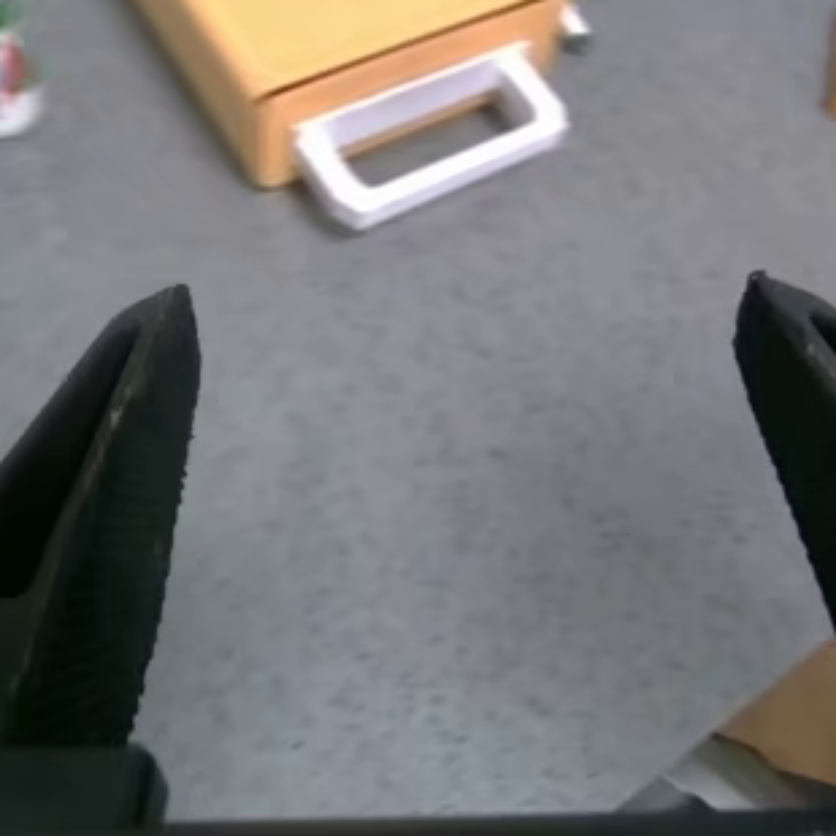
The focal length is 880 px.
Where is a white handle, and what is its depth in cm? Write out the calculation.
Pixel: (501, 74)
Edges: (410, 81), (452, 190)
Size in the image = sqrt((452 - 410)^2 + (190 - 81)^2) = 117 px
Real size ≈ 6.5 cm
Depth = focal length * real size / size in the image = 880 * 6.5 / 117 = 48.9 cm
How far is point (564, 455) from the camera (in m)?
0.440
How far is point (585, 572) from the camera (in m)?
0.413
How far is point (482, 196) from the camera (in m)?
0.510
